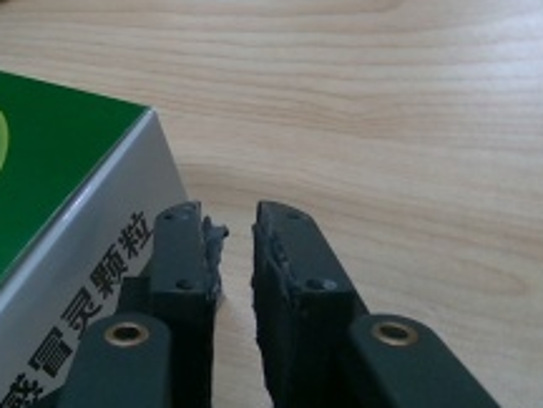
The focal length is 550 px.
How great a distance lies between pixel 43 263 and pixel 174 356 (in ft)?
0.162

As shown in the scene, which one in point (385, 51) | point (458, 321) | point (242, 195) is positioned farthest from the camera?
point (385, 51)

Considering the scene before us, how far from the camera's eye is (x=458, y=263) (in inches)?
6.31

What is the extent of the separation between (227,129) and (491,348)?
0.113 m

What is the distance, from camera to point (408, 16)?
233 mm

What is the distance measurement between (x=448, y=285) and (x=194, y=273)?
0.097m

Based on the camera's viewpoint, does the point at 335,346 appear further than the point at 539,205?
No

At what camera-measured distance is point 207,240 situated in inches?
3.69

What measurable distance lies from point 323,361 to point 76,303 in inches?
2.39

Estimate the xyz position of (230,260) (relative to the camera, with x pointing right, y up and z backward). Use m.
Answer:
(-0.013, -0.018, -0.169)

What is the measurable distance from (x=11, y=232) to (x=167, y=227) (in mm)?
41

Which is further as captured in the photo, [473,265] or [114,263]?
[473,265]

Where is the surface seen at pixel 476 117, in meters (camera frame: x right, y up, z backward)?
(0.066, 0.028, -0.194)

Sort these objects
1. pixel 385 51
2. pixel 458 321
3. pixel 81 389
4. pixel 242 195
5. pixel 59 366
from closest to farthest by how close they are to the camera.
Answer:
1. pixel 81 389
2. pixel 59 366
3. pixel 458 321
4. pixel 242 195
5. pixel 385 51

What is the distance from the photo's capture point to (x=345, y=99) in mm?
207

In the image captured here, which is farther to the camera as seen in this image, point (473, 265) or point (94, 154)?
point (473, 265)

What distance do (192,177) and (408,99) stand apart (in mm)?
81

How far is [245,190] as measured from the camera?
18.6cm

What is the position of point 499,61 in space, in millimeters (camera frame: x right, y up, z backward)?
(79, 50, -209)

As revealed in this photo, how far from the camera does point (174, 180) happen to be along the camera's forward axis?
142 millimetres

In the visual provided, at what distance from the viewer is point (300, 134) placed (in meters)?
0.199

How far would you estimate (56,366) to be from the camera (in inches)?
4.09

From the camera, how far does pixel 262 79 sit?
0.220 m
